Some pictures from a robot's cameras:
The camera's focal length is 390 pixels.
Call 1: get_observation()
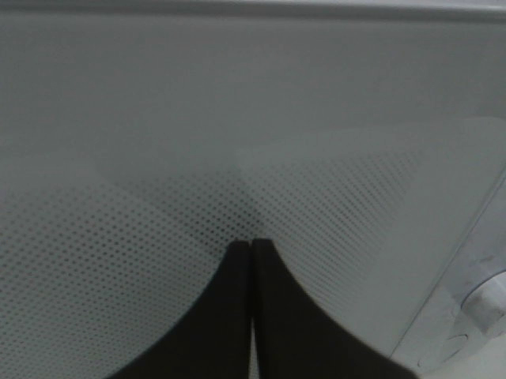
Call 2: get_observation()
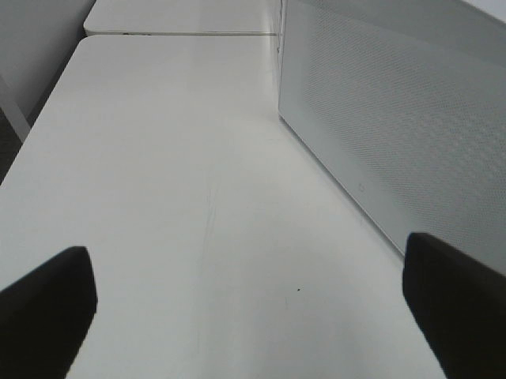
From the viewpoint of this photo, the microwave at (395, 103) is 328 mm away.
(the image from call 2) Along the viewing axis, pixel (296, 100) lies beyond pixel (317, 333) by 133 mm.
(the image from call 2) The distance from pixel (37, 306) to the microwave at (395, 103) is 304 mm.
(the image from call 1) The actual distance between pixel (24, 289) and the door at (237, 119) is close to 72 mm.
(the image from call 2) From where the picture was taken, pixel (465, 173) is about 289 mm away.
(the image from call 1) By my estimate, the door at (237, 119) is 102 mm from the camera.
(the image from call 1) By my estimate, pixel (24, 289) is 104 mm from the camera.
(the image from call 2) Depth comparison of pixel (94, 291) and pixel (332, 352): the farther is pixel (332, 352).
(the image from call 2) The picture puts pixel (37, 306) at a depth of 92 mm.
